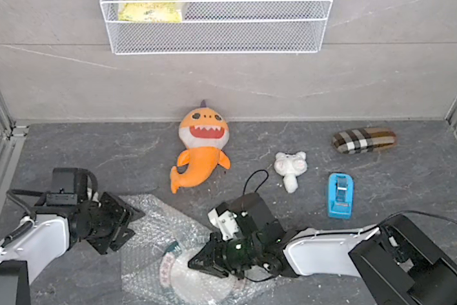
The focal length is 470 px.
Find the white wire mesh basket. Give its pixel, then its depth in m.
(146, 11), 0.882 m
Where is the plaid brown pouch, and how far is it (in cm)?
(363, 139), 114.2 cm
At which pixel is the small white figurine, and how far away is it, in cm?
(290, 167), 109.3 cm
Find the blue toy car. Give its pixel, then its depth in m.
(342, 192), 1.041 m
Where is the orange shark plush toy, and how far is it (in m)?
(203, 130), 1.100 m
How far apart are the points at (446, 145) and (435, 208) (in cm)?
21.5
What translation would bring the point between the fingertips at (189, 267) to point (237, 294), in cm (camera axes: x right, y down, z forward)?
9.5, 4.3, -4.8
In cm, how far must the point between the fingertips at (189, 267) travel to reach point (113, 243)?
17.8
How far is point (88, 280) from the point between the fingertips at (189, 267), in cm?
20.7
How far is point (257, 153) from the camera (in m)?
1.17
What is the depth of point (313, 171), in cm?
112.4
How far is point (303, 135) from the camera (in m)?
1.21
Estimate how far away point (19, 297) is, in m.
0.48
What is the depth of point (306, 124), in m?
1.23
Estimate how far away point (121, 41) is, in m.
0.98
